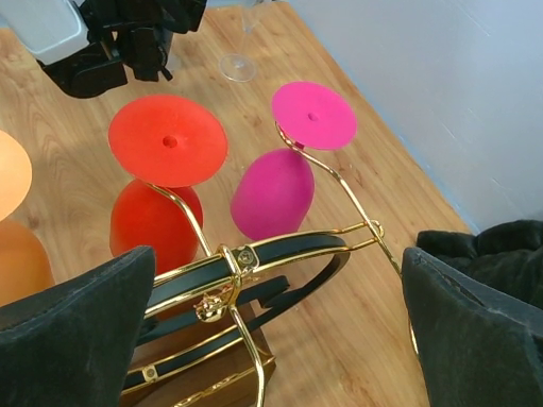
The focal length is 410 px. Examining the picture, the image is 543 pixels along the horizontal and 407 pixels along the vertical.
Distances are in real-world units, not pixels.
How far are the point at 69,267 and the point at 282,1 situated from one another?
69.5 cm

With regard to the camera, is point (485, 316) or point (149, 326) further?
point (149, 326)

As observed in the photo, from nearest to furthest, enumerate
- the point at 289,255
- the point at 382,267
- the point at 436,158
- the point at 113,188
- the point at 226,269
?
the point at 226,269, the point at 289,255, the point at 113,188, the point at 382,267, the point at 436,158

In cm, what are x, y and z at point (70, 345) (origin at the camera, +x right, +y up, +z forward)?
(-4.6, -3.3, 9.6)

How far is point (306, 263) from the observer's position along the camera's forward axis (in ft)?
1.864

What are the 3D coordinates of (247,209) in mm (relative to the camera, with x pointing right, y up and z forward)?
(-25, -7, 430)

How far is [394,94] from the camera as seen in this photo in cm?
73.4

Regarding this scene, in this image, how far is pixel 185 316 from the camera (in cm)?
28.6

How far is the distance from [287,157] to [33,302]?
0.312m

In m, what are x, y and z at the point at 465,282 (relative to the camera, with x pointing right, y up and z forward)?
(0.050, -0.020, 0.104)

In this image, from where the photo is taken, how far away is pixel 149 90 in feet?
2.158

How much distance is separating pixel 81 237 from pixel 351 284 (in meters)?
0.352

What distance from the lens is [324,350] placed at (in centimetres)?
51.1

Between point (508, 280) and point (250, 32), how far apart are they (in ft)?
2.050

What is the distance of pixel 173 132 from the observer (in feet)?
0.919

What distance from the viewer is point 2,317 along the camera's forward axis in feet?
0.281

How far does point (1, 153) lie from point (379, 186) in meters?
0.554

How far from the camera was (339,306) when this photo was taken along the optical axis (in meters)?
0.547

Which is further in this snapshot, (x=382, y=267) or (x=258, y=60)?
(x=258, y=60)

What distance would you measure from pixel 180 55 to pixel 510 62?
0.519m

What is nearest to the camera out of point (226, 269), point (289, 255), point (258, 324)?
point (226, 269)

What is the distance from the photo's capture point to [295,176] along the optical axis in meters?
0.395

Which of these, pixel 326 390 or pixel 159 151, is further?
pixel 326 390
